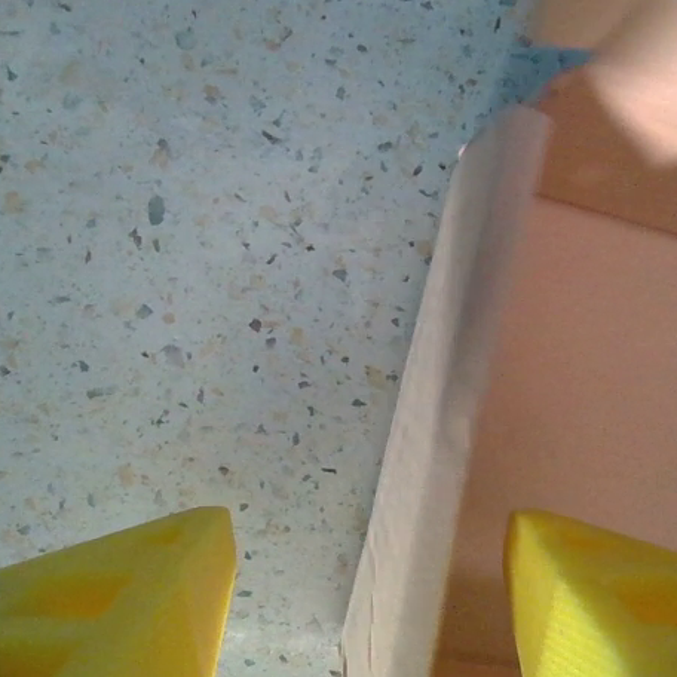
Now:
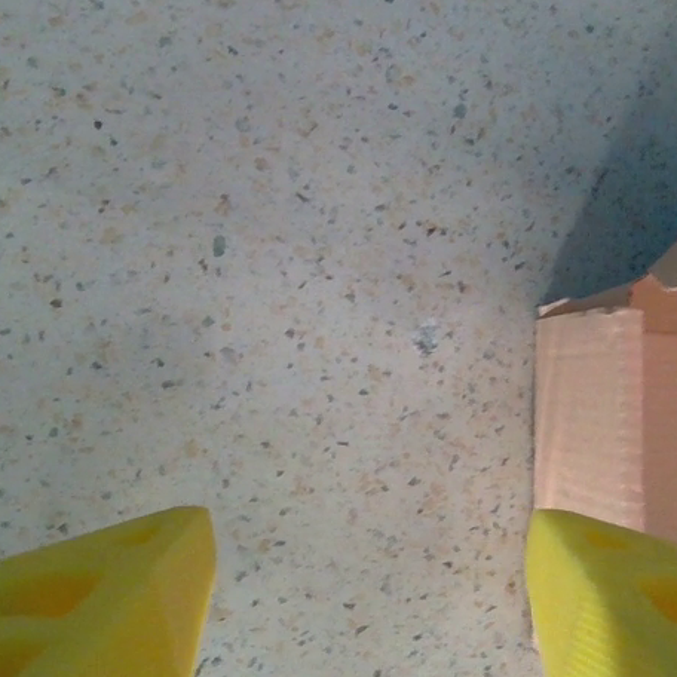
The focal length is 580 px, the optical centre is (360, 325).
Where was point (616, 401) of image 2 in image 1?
moved
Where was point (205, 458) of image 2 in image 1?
[146, 486]
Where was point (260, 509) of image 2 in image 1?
hidden
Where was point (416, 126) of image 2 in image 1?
[440, 24]
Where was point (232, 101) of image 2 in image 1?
[170, 7]
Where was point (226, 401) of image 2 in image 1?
[171, 415]
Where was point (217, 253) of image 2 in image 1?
[154, 220]
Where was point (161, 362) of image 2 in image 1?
[85, 366]
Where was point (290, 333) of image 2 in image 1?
[256, 324]
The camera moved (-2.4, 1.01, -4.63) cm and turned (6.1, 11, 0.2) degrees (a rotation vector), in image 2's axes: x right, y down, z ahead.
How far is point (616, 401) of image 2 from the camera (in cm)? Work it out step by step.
Same point in image 1: it moved, so can't triangulate
Depth by eye ≈ 14.3 cm
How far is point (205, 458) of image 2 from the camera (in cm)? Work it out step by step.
Same point in image 1: (146, 486)
Lens distortion: small
With the camera's turn undone = (146, 486) rotated by (-6.1, -11, -0.2) degrees = (-3, 576)
Parallax in x = -3 - 205 = -208 px
Pixels from centre = -3 - 360 = -363 px
Depth = (focal length * move right - pixels from centre * move ahead) / parallax = (580 * (-2.4) - (-363) * (-4.63)) / (-208) = (-1392 - 1680.69) / (-208) = -3072.69 / (-208) = 14.8 cm
